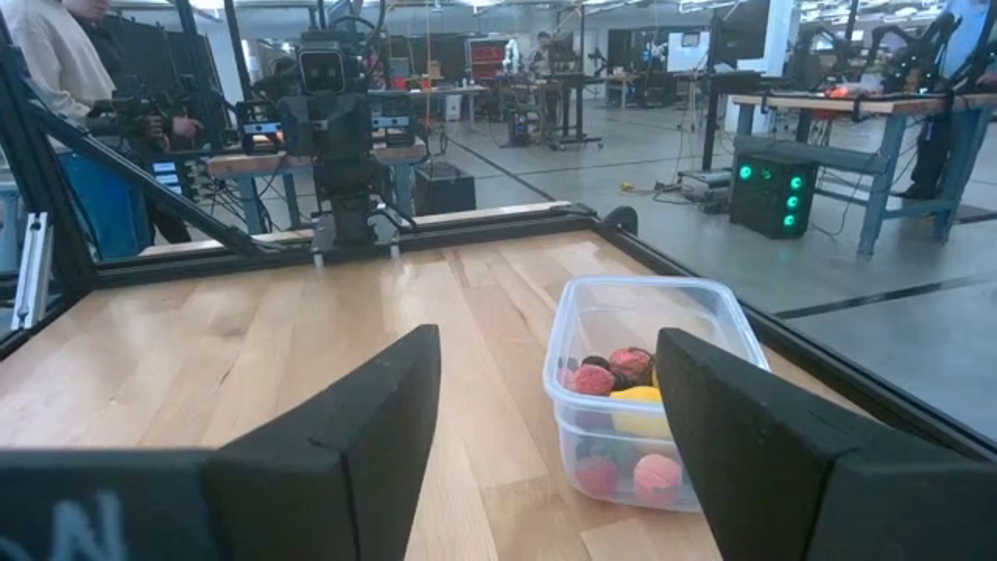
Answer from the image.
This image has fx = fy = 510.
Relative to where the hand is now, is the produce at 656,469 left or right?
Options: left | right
right
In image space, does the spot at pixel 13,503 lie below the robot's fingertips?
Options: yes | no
yes
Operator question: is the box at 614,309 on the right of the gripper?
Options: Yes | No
Yes
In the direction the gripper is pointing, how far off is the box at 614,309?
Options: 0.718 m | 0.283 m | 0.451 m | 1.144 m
0.283 m
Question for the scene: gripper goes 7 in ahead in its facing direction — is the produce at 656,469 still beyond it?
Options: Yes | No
No
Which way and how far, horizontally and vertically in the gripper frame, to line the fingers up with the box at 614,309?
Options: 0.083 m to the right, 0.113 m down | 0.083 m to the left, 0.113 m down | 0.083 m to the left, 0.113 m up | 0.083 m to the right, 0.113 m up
0.083 m to the right, 0.113 m down
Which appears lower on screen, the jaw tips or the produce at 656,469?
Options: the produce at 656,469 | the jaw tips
the produce at 656,469
